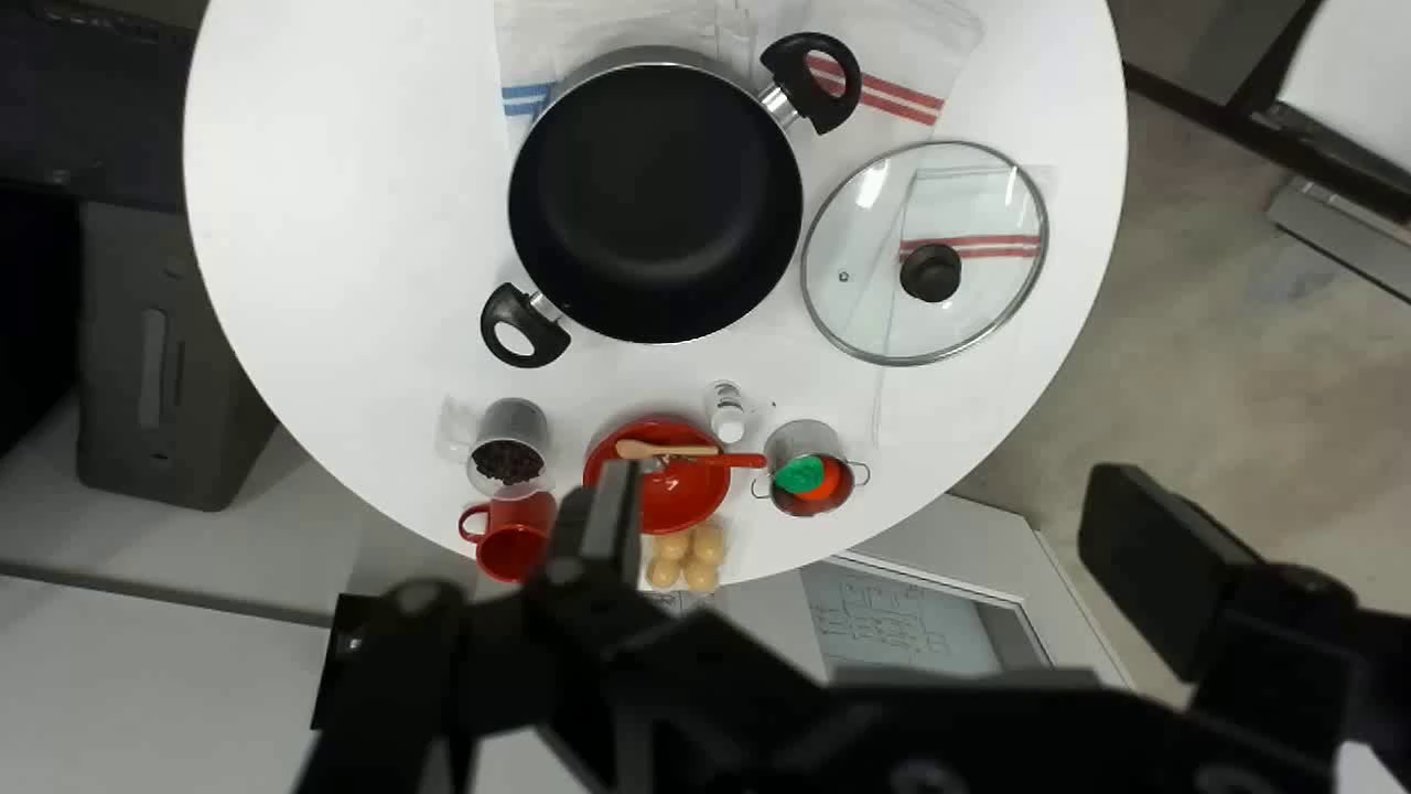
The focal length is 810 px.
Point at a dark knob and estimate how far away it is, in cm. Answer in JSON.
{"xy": [933, 263], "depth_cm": 79.9}
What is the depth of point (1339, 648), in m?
0.097
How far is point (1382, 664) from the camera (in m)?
0.111
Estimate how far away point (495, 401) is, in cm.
89.0
